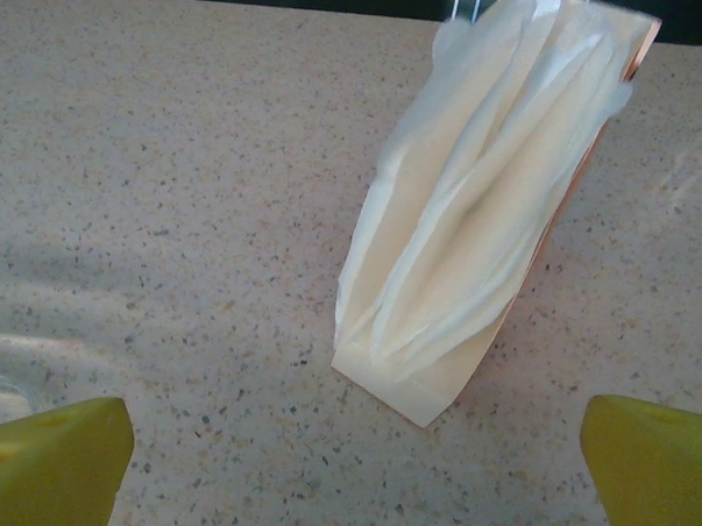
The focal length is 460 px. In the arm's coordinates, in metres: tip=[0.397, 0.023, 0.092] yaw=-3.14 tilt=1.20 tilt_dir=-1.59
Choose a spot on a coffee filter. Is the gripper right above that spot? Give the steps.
Coffee filter: at (487, 190)
Where the gripper would land: (339, 516)
Error right in the picture: about 0.041 m
Error up in the picture: about 0.072 m
Picture right, in the arm's axes = (cos(yaw), sin(yaw)) = (cos(-3.14), sin(-3.14)) = (-1.000, -0.002)
Picture up, in the arm's axes = (-sin(yaw), cos(yaw)) = (0.002, -1.000)
Move = error right * picture right + error up * picture up = 0.041 * (-1.000, -0.002) + 0.072 * (0.002, -1.000) = (-0.041, -0.072) m
Target = tip + move = (0.397, 0.023) + (-0.041, -0.072) = (0.356, -0.049) m
Length of the move = sqrt((-0.041)^2 + (-0.072)^2) = 0.083 m
Lined up (within 0.02 m)? 0.083 >= 0.02, so no
